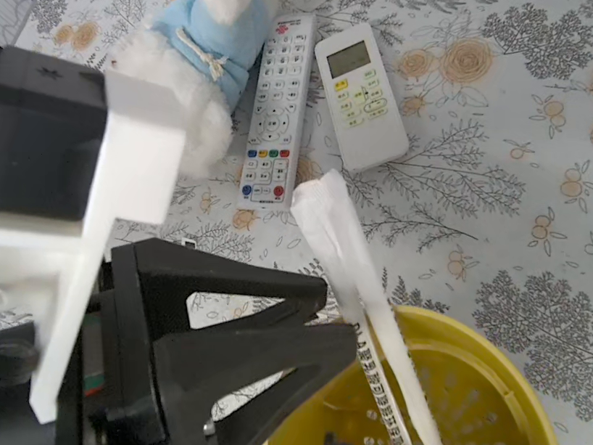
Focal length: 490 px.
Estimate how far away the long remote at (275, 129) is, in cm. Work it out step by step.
True size ≈ 17.5 cm
Endpoints: (263, 205), (294, 15)
Size in pixels = √((294 − 263)² + (205 − 15)²) = 193 px
Distance from the camera = focal length × true size / size in pixels = 490 × 17.5 / 193 = 44.4 cm
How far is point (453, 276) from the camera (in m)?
0.35
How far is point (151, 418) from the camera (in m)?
0.14
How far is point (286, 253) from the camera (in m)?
0.41
